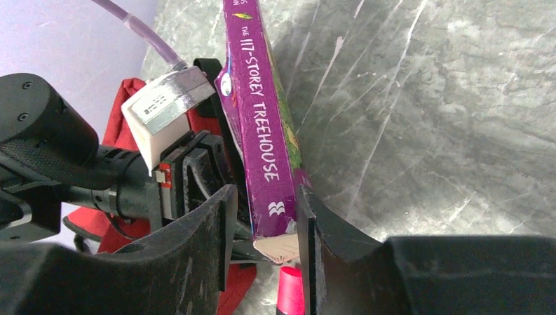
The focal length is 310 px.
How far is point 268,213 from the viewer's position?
14.4 cm

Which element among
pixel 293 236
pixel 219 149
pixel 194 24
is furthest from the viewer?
pixel 194 24

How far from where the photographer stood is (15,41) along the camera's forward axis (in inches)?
21.26

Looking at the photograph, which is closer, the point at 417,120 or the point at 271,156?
the point at 271,156

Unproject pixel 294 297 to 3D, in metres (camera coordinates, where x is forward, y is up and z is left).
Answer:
(0.248, -0.114, -0.014)

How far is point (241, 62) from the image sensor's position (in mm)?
178

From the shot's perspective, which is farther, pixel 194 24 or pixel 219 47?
pixel 194 24

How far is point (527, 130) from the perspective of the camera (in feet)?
0.491

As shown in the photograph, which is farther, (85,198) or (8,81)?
(85,198)

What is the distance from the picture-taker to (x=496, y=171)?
159 mm

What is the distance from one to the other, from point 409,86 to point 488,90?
4.6cm

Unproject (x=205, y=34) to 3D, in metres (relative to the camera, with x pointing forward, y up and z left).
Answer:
(0.428, 0.174, 0.103)

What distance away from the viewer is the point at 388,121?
0.208 metres

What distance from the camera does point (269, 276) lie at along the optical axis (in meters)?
0.294

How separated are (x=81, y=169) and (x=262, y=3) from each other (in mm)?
242

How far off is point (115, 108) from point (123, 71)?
16.8 centimetres

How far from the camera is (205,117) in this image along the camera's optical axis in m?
0.347

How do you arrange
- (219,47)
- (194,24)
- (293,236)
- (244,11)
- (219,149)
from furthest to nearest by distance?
1. (194,24)
2. (219,47)
3. (219,149)
4. (244,11)
5. (293,236)

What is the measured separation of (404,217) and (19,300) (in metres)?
0.199

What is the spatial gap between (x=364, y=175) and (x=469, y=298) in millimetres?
195

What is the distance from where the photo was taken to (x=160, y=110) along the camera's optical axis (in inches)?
7.05

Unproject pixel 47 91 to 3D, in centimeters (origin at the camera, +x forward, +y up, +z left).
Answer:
(19.8, 4.3, 15.2)

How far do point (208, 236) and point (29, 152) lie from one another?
171 mm
